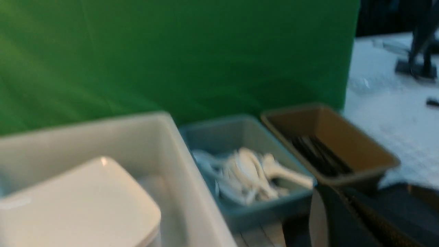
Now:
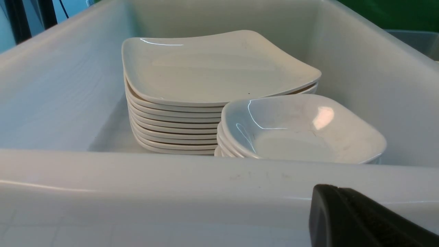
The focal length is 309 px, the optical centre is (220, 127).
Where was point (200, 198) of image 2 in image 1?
out of view
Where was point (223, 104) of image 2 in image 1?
out of view
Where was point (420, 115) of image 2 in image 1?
out of view
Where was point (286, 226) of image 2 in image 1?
out of view
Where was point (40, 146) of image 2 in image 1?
out of view
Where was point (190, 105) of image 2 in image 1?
out of view
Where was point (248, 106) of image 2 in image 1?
out of view
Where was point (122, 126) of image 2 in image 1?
out of view
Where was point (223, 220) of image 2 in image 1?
out of view
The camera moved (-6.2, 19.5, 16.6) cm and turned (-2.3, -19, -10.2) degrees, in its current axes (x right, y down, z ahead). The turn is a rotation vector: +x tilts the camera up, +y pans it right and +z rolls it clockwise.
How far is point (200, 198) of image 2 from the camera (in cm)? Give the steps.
Match in image 1: out of view, so can't triangulate
Depth by eye ≈ 13.3 cm
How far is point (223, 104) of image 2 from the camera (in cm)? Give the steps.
Match in image 1: out of view, so can't triangulate
Depth by eye ≈ 34.3 cm
